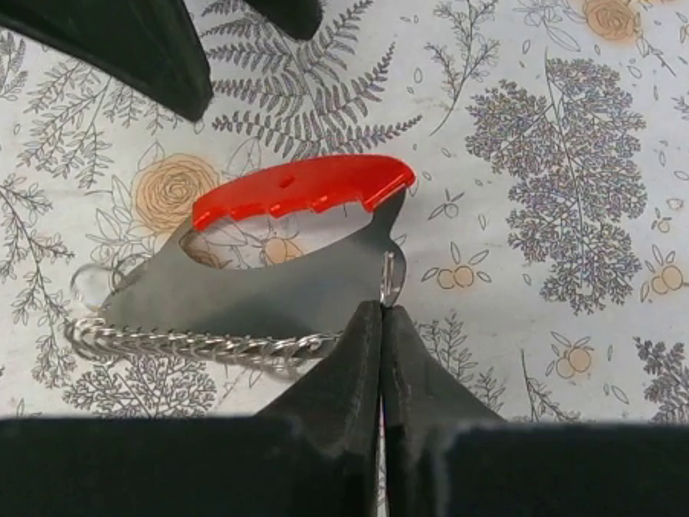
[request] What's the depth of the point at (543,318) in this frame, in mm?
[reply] about 255 millimeters
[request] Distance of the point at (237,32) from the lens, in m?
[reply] about 0.300 meters
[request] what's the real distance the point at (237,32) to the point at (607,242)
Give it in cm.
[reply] about 20.6 centimeters
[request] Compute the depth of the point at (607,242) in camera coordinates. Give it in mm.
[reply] about 265 millimeters
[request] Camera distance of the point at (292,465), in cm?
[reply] about 3.7 centimeters
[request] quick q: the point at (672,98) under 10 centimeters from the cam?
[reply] no
